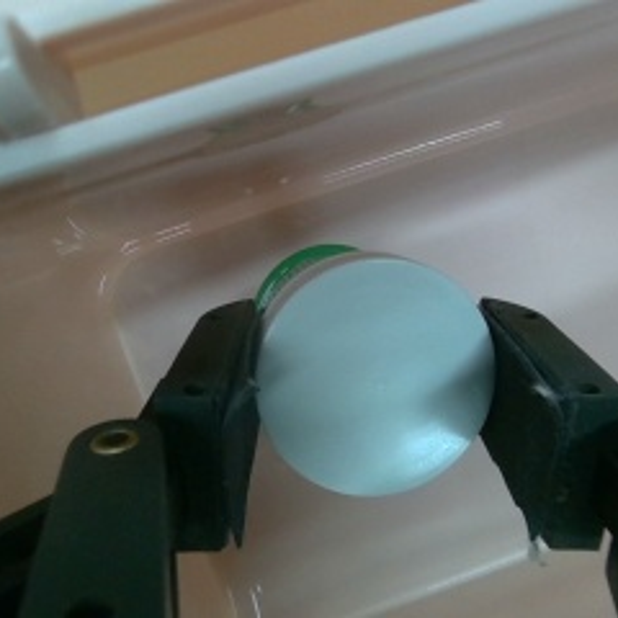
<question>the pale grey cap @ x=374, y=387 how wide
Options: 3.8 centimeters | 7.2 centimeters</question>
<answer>3.8 centimeters</answer>
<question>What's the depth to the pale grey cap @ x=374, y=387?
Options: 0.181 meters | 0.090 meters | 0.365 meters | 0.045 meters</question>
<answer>0.090 meters</answer>
